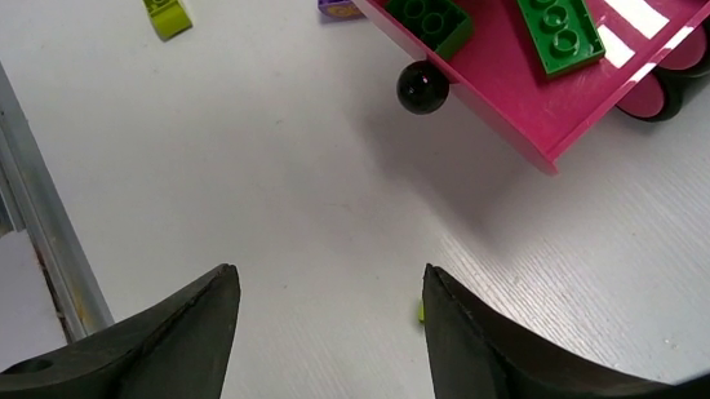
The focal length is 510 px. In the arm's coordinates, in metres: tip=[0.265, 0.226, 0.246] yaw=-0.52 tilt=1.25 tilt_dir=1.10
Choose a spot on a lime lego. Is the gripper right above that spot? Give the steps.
Lime lego: pixel (167, 9)
Going straight down, the gripper lands at: (395, 357)
Offset right in the image ~ -0.205 m
Offset up in the image ~ 0.318 m
Image right, in the arm's axes = (cos(yaw), sin(yaw)) = (cos(-0.52), sin(-0.52)) = (0.868, -0.497)
Image up, in the arm's axes = (-sin(yaw), cos(yaw)) = (0.497, 0.868)
Move = offset right * image right + offset up * image up = -0.205 * (0.868, -0.497) + 0.318 * (0.497, 0.868) = (-0.020, 0.378) m
New position = tip + move = (0.265, 0.226) + (-0.020, 0.378) = (0.245, 0.604) m
Length of the move = sqrt((-0.020)**2 + 0.378**2) = 0.379 m
Lined up (within 0.02 m)? 0.379 >= 0.02, so no
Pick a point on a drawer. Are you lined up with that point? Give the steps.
Drawer: pixel (506, 118)
Going straight down, the gripper lands at: (395, 357)
Offset right in the image ~ 0.070 m
Offset up in the image ~ 0.101 m
Image right, in the arm's axes = (cos(yaw), sin(yaw)) = (cos(-0.52), sin(-0.52)) = (0.868, -0.497)
Image up, in the arm's axes = (-sin(yaw), cos(yaw)) = (0.497, 0.868)
Move = offset right * image right + offset up * image up = 0.070 * (0.868, -0.497) + 0.101 * (0.497, 0.868) = (0.111, 0.053) m
New position = tip + move = (0.265, 0.226) + (0.111, 0.053) = (0.376, 0.279) m
Length of the move = sqrt(0.111**2 + 0.053**2) = 0.123 m
Lined up (within 0.02 m)? 0.123 >= 0.02, so no
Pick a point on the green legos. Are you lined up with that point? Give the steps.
Green legos: pixel (558, 20)
Going straight down, the gripper lands at: (395, 357)
Offset right in the image ~ 0.106 m
Offset up in the image ~ 0.167 m
Image right, in the arm's axes = (cos(yaw), sin(yaw)) = (cos(-0.52), sin(-0.52)) = (0.868, -0.497)
Image up, in the arm's axes = (-sin(yaw), cos(yaw)) = (0.497, 0.868)
Move = offset right * image right + offset up * image up = 0.106 * (0.868, -0.497) + 0.167 * (0.497, 0.868) = (0.175, 0.092) m
New position = tip + move = (0.265, 0.226) + (0.175, 0.092) = (0.440, 0.318) m
Length of the move = sqrt(0.175**2 + 0.092**2) = 0.198 m
Lined up (within 0.02 m)? 0.198 >= 0.02, so no
